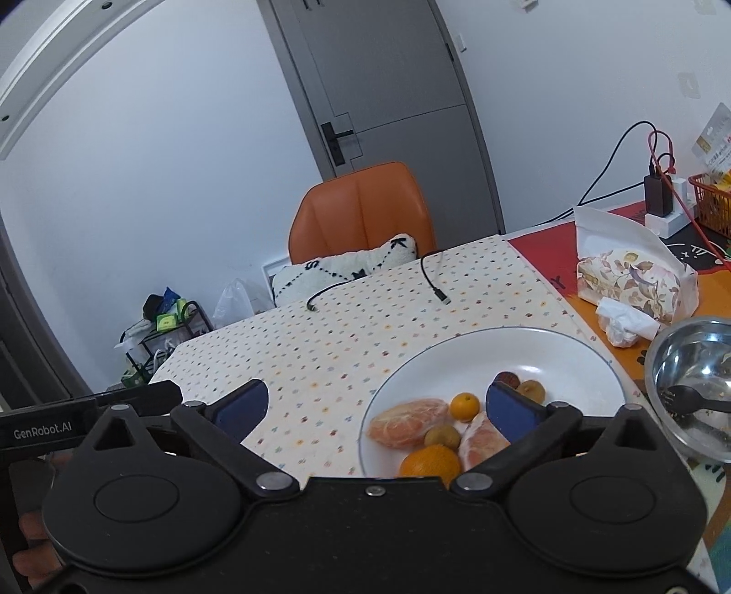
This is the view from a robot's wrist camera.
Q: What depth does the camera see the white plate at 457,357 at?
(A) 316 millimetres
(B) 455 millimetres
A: A
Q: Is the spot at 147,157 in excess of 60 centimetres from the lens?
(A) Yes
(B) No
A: A
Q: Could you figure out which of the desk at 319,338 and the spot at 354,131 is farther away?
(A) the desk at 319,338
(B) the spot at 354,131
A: B
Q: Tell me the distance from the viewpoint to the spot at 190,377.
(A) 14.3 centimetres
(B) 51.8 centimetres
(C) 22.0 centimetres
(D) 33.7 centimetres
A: B
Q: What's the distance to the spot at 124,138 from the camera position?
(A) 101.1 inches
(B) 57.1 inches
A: B
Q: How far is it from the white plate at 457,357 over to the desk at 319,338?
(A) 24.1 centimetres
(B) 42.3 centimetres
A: A
